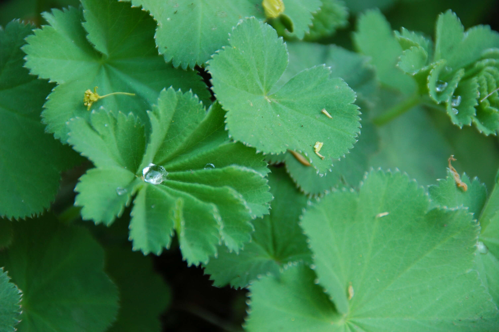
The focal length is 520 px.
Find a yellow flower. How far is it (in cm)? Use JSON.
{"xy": [96, 97], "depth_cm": 13.0}
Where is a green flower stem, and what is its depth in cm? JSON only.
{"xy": [397, 110], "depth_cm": 17.9}
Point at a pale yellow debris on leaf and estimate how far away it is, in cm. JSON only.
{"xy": [456, 175], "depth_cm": 13.9}
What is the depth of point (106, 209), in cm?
11.3
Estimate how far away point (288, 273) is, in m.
0.12
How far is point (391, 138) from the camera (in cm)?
19.6
